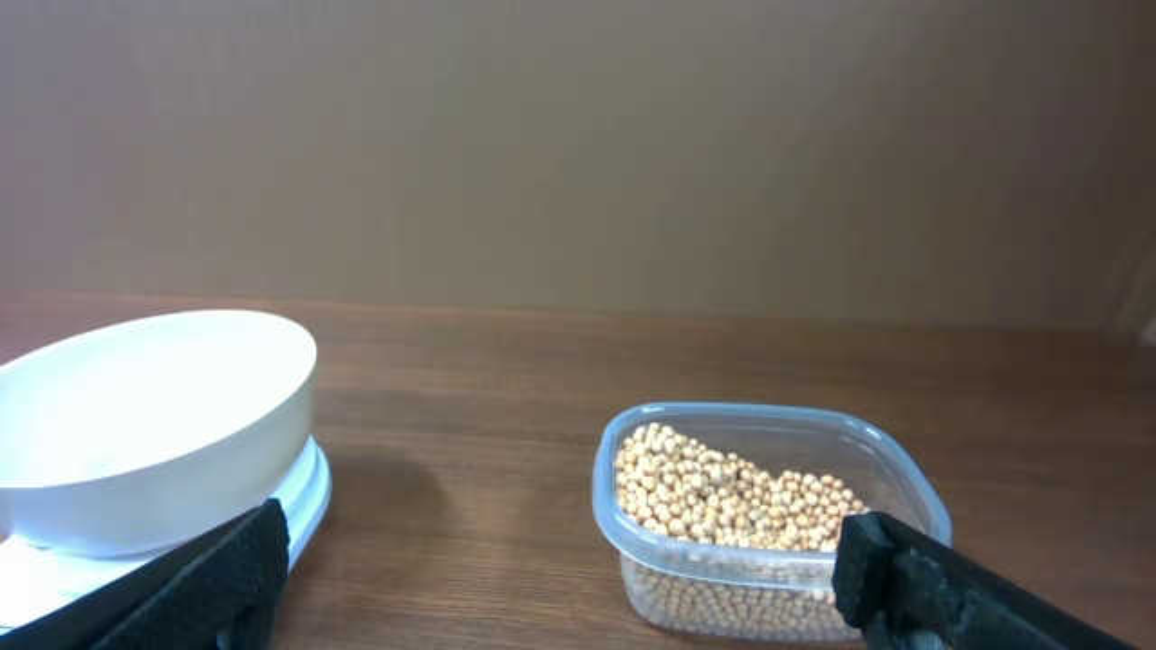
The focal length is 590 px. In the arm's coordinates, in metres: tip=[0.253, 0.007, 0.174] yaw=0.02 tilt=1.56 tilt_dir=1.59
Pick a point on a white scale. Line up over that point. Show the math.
White scale: pixel (46, 578)
Spot straight below the gripper: below the image
Gap right in the image ≈ -0.247 m
Gap up in the image ≈ 0.126 m
Image right, in the arm's axes = (cos(yaw), sin(yaw)) = (cos(0.02), sin(0.02)) = (1.000, 0.020)
Image up, in the arm's axes = (-sin(yaw), cos(yaw)) = (-0.020, 1.000)
Move = gap right · image right + gap up · image up = -0.247 · (1.000, 0.020) + 0.126 · (-0.020, 1.000) = (-0.250, 0.121) m
New position = tip + move = (0.253, 0.007) + (-0.250, 0.121) = (0.003, 0.128) m
Length of the move = √((-0.250)² + 0.121²) = 0.278 m
Lined up already (within 0.02 m)? 0.278 ≥ 0.02, so no
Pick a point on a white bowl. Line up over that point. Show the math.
White bowl: pixel (158, 407)
Spot straight below the gripper: below the image
Gap right in the image ≈ -0.257 m
Gap up in the image ≈ 0.234 m
Image right, in the arm's axes = (cos(yaw), sin(yaw)) = (cos(0.02), sin(0.02)) = (1.000, 0.020)
Image up, in the arm's axes = (-sin(yaw), cos(yaw)) = (-0.020, 1.000)
Move = gap right · image right + gap up · image up = -0.257 · (1.000, 0.020) + 0.234 · (-0.020, 1.000) = (-0.262, 0.229) m
New position = tip + move = (0.253, 0.007) + (-0.262, 0.229) = (-0.009, 0.236) m
Length of the move = √((-0.262)² + 0.229²) = 0.348 m
Lined up already (within 0.02 m)? 0.348 ≥ 0.02, so no
